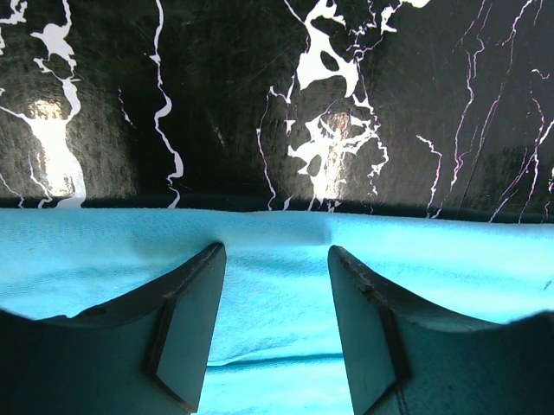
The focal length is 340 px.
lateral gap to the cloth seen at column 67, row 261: left by 8.1 centimetres
